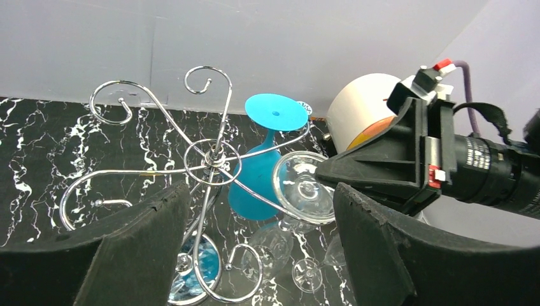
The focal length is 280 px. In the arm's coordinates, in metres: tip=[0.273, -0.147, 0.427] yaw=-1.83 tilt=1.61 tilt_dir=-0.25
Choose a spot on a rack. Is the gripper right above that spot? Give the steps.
Rack: at (216, 172)
Where the gripper would land: below the image
Offset right in the image ~ -0.013 m
Offset up in the image ~ 0.079 m
Image right, in the arm's axes = (cos(yaw), sin(yaw)) = (cos(-1.83), sin(-1.83)) = (-0.256, -0.967)
Image up, in the arm's axes = (-sin(yaw), cos(yaw)) = (0.967, -0.256)
Move = offset right * image right + offset up * image up = -0.013 * (-0.256, -0.967) + 0.079 * (0.967, -0.256) = (0.080, -0.008) m
New position = tip + move = (0.273, -0.147) + (0.080, -0.008) = (0.353, -0.155) m
Length of the move = sqrt(0.080**2 + (-0.008)**2) = 0.080 m
Lined up (within 0.02 m)? 0.080 >= 0.02, so no
